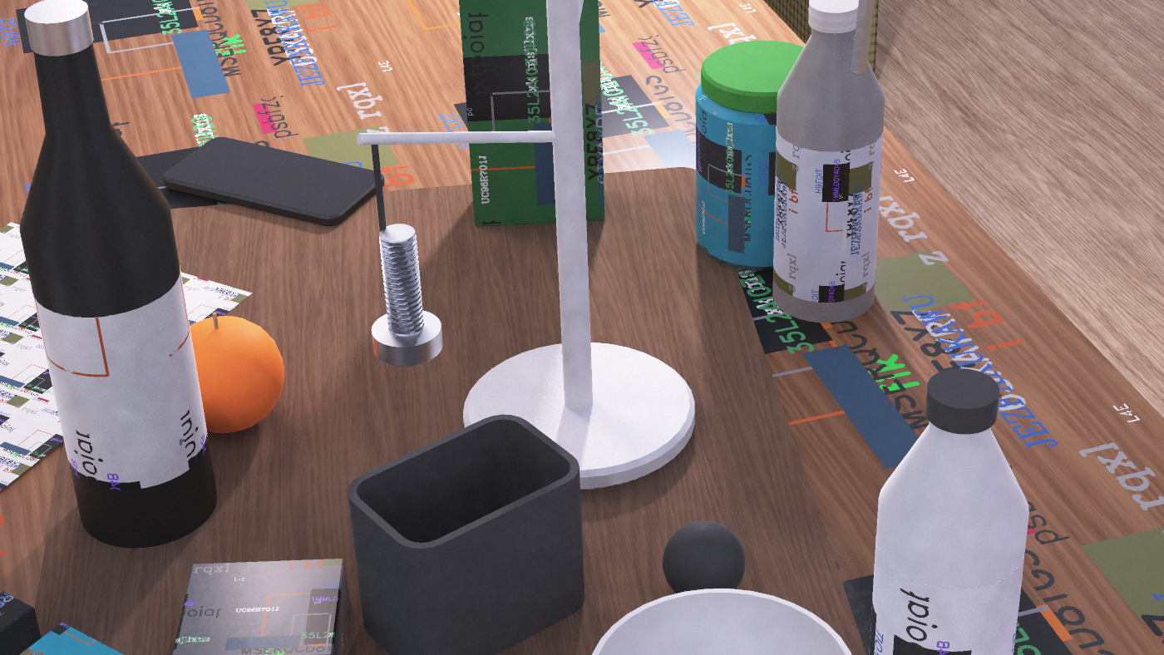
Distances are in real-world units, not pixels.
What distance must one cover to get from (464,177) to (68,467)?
399 mm

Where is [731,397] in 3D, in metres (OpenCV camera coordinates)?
(0.089, 0.042, 1.209)

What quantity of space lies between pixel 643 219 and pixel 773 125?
15.6cm

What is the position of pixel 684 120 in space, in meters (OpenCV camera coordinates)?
(0.077, -0.155, 1.516)

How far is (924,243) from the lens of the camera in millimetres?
1354

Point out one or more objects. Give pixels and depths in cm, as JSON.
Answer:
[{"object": "bottle", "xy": [110, 306], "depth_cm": 102.4}, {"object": "phone", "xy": [273, 180], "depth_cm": 143.6}]

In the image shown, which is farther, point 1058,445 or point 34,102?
point 34,102

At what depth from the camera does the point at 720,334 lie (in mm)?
1267

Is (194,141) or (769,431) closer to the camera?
(769,431)

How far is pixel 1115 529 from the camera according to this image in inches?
43.17

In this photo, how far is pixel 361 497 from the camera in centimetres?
101.2

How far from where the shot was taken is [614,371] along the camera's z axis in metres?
1.211

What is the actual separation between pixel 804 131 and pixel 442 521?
1.101 feet

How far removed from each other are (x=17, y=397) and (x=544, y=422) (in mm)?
328

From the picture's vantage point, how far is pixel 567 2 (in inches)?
40.88

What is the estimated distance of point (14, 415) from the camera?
3.994 ft

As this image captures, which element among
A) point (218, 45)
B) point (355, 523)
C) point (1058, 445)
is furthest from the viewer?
point (218, 45)

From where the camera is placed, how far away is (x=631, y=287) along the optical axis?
4.321 feet
